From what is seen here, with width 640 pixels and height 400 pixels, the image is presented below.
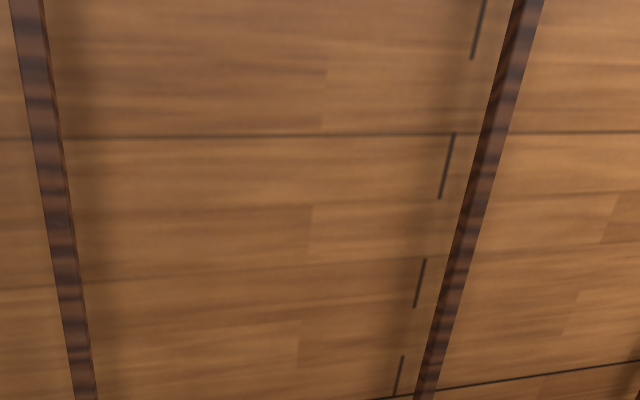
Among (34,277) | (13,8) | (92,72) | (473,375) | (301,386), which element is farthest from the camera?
(473,375)

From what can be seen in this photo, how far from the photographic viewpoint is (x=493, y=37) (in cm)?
95.3

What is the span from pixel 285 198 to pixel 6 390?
2.135ft

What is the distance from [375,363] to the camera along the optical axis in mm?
1290

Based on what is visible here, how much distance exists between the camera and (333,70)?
90.8 centimetres

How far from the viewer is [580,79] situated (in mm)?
1042

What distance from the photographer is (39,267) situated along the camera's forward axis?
0.948 meters

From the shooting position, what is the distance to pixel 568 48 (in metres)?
1.002

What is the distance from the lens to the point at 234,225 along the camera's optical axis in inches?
39.60

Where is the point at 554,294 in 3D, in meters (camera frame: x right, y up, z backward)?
(0.563, -0.227, -1.332)

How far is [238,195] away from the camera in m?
0.978

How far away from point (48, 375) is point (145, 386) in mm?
186

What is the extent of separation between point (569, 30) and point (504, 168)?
0.276 metres

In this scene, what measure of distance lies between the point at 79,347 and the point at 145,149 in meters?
0.367

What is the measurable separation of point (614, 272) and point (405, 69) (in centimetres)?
80.7

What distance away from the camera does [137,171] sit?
90.7 centimetres

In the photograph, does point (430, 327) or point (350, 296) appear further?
point (430, 327)

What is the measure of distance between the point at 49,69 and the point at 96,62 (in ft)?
0.286

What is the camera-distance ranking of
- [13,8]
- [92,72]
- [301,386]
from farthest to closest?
1. [301,386]
2. [92,72]
3. [13,8]

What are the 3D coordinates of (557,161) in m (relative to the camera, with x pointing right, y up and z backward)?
(0.483, 0.078, -1.127)

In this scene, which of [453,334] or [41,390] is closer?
[41,390]

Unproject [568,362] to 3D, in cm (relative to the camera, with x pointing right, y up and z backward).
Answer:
(66.6, -43.6, -148.6)

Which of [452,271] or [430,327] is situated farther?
[430,327]
